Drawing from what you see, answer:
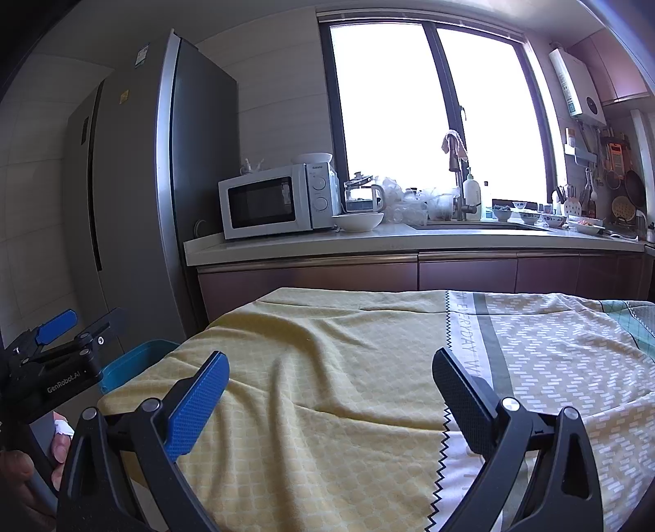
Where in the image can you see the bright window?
(429, 110)

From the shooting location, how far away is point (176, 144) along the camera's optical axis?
67.0 cm

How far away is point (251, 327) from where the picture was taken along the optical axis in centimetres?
37.9

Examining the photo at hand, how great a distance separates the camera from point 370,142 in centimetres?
118.5

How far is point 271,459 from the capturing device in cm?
15.7

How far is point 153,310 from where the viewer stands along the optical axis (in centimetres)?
75.2

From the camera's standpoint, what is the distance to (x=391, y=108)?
3.633ft

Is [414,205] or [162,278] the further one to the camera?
[414,205]

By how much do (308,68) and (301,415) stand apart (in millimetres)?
1497

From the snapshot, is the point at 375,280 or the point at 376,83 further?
the point at 376,83

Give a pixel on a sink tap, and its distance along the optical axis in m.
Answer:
(460, 192), 1.023 m

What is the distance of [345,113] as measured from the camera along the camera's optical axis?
1.152 m

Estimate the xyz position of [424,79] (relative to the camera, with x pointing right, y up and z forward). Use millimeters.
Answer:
(546, 1168, 1010)

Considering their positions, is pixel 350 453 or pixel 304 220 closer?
pixel 350 453

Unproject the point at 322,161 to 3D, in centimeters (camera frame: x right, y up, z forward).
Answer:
(-2.6, 48.3, 91.1)

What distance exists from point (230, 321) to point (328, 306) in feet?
0.568

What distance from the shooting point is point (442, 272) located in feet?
2.184

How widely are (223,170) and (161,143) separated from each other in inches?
16.85

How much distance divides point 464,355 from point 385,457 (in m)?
0.167
